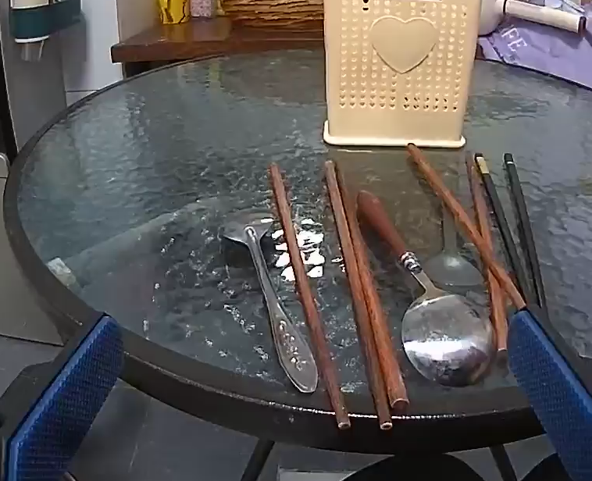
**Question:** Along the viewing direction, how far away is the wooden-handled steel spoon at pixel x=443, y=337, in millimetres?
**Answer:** 222 mm

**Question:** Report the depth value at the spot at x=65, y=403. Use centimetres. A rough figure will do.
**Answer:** 8 cm

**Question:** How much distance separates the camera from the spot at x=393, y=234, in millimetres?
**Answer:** 288 mm

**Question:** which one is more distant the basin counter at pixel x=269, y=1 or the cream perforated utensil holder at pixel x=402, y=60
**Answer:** the basin counter

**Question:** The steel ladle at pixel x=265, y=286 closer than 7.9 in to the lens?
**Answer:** no

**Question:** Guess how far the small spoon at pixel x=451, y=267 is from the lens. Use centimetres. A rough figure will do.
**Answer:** 26 cm

